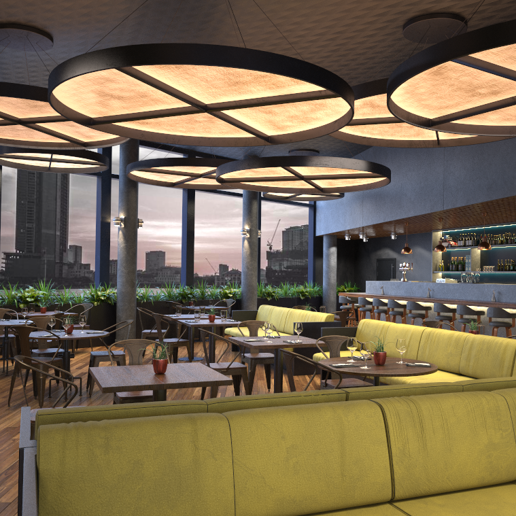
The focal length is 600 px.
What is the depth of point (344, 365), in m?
4.989
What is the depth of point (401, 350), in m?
5.184
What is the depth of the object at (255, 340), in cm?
680.3
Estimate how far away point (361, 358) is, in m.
5.431
